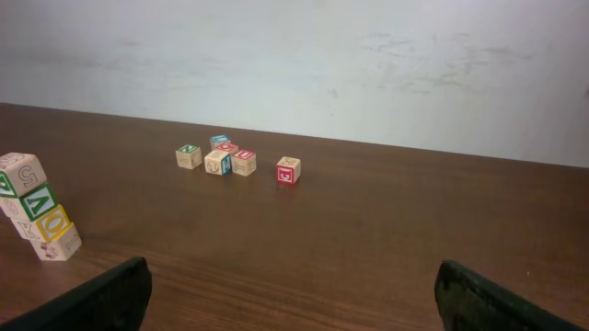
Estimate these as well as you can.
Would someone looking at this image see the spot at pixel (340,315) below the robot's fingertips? Yes.
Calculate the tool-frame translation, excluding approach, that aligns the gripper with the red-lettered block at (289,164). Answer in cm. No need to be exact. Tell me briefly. The gripper should go 1 cm left and 12 cm down.
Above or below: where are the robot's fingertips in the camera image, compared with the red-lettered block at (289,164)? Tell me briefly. The robot's fingertips appear below the red-lettered block at (289,164) in the camera image.
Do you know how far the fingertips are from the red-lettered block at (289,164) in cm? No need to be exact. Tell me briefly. My estimate: 38 cm.
